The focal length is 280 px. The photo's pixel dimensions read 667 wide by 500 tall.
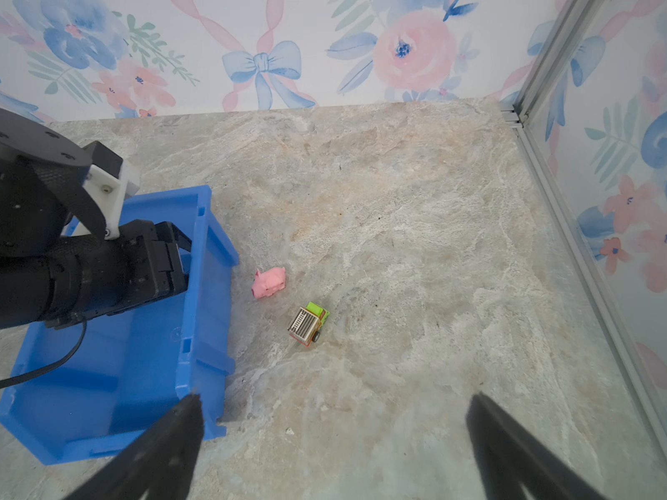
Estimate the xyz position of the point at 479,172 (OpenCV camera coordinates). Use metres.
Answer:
(0.241, -0.120, 0.458)

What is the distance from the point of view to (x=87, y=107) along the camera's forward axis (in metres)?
0.573

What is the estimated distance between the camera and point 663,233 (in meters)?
0.332

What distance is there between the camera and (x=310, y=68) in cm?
51.7

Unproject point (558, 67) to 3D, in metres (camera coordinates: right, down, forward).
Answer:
(0.389, -0.296, 0.477)

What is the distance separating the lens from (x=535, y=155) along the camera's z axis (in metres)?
0.492

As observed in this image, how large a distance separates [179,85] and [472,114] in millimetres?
558

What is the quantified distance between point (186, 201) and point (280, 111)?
0.315 meters

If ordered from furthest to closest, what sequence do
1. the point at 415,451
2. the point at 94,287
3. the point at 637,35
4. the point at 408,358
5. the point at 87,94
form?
the point at 87,94 → the point at 637,35 → the point at 408,358 → the point at 415,451 → the point at 94,287

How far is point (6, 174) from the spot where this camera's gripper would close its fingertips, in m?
0.190

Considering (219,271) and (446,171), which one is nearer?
(219,271)

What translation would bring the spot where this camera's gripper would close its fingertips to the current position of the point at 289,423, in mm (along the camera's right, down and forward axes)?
(-48, 128, 215)

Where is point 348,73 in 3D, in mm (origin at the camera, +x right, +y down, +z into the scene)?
(28, -310, 523)

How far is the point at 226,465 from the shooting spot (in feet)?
0.966

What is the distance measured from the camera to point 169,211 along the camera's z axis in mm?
337

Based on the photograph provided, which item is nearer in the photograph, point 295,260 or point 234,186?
point 295,260

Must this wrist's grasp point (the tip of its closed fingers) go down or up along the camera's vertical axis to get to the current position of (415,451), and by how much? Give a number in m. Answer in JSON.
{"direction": "down", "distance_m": 0.146}

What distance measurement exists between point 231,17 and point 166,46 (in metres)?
0.129

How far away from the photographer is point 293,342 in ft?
1.144

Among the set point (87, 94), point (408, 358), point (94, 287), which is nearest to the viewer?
point (94, 287)

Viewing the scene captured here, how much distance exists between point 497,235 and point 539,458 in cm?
39.2

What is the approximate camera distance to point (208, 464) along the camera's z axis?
29.6 centimetres

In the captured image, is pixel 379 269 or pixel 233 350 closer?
pixel 233 350

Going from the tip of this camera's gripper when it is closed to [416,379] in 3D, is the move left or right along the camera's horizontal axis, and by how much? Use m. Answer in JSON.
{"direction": "right", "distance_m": 0.095}

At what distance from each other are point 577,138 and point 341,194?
398mm

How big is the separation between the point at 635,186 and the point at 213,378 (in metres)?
0.566

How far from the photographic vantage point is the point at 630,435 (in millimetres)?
285
